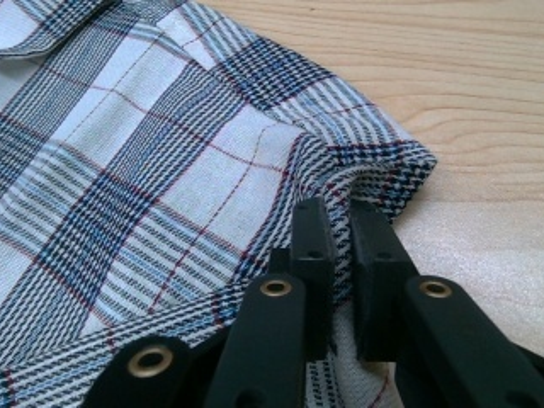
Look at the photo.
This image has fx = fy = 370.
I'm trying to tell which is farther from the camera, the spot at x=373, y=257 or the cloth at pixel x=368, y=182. The cloth at pixel x=368, y=182.
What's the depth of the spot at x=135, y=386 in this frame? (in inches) 2.1 in.
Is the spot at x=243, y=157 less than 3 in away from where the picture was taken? No.
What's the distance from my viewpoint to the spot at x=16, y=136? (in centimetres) 17.3 cm.
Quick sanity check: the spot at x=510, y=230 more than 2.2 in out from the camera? Yes.
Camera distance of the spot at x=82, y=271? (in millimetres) 111 mm.
